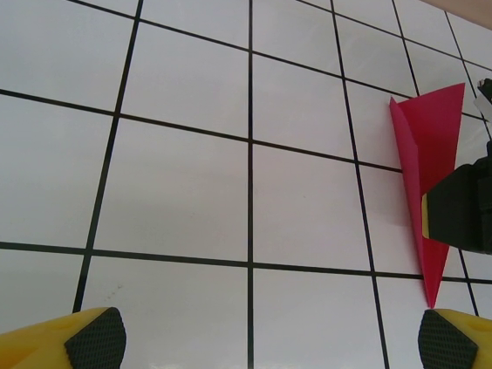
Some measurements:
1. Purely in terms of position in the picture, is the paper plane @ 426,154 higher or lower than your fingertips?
The paper plane @ 426,154 is higher in the picture.
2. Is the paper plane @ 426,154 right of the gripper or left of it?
Going by the photo, right.
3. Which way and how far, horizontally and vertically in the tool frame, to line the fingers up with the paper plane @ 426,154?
You'd move 14.0 centimetres right and 2.9 centimetres down.
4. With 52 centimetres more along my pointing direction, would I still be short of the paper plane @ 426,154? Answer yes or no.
no
